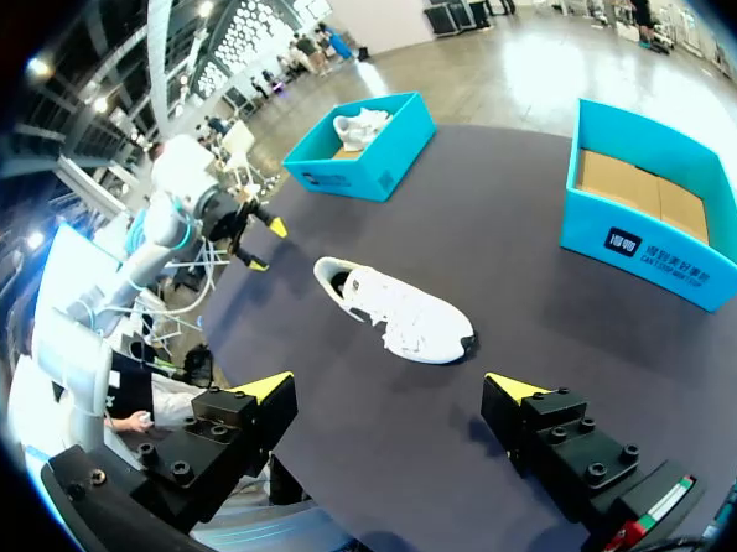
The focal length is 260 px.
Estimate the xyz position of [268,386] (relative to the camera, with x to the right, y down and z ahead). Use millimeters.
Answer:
(-39, 42, 88)

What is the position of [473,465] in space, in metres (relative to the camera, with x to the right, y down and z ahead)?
(0.149, 0.280, 0.284)

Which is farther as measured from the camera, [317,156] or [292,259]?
[317,156]

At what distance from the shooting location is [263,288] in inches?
28.74

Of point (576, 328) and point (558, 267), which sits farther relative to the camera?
point (558, 267)

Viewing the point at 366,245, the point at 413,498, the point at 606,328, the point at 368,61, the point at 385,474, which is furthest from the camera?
the point at 368,61

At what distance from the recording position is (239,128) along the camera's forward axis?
242.1 cm

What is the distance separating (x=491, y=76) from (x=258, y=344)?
3261 mm

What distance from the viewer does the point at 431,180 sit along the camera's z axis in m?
0.580

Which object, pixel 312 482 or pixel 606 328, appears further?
pixel 312 482

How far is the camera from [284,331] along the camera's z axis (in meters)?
0.605

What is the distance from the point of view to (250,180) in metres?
2.204

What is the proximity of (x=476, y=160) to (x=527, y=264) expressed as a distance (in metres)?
0.302

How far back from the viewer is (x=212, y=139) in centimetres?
468.3

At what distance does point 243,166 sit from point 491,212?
2.459 metres

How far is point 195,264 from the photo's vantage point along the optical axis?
236.1 centimetres

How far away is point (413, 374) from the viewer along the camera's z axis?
0.403 meters

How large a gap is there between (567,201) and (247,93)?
850.7 cm

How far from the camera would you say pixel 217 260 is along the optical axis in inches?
111.83

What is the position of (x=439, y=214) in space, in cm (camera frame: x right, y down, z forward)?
(14.6, -12.9, 52.2)

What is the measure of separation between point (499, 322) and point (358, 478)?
365 millimetres

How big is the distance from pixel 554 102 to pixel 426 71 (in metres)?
1.999

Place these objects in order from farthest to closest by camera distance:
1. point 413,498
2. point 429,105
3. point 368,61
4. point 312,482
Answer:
point 368,61
point 429,105
point 312,482
point 413,498
